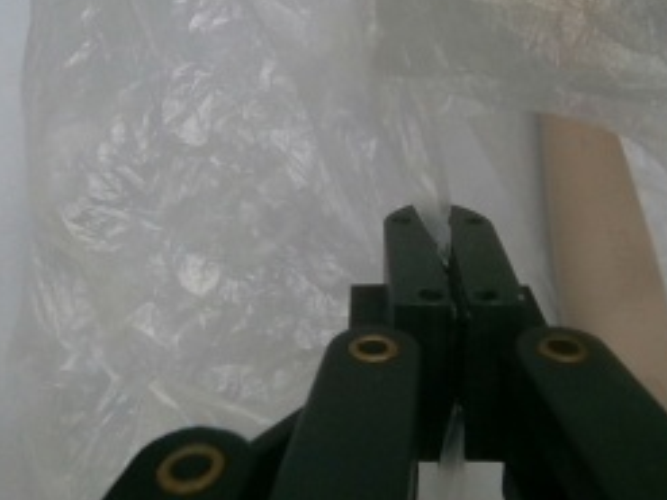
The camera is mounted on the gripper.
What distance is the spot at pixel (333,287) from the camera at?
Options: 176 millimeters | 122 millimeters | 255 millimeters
122 millimeters
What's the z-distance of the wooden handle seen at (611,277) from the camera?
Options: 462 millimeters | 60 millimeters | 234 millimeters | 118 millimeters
118 millimeters
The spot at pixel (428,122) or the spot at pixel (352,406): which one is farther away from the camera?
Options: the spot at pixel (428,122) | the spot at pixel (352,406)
the spot at pixel (428,122)
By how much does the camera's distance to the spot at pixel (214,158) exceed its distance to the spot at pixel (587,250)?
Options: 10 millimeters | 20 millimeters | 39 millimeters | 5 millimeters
20 millimeters
